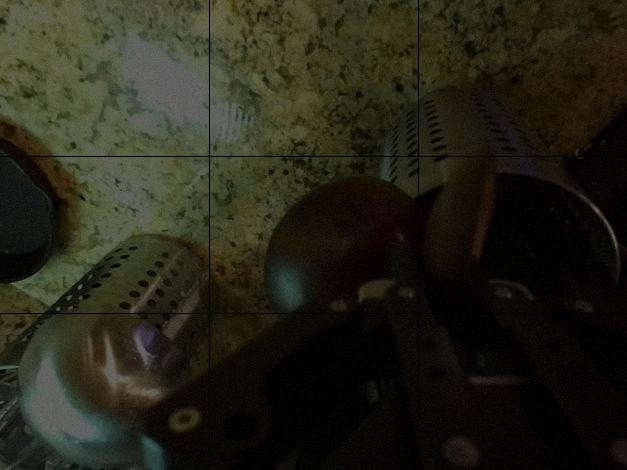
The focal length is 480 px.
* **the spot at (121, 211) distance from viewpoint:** 18.2in
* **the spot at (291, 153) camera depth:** 16.0in
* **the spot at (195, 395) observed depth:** 3.5in
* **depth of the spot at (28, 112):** 16.9in
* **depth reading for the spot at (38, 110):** 16.8in
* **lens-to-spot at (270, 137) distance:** 15.9in
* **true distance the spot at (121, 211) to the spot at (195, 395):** 16.1in
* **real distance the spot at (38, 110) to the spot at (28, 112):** 0.4in
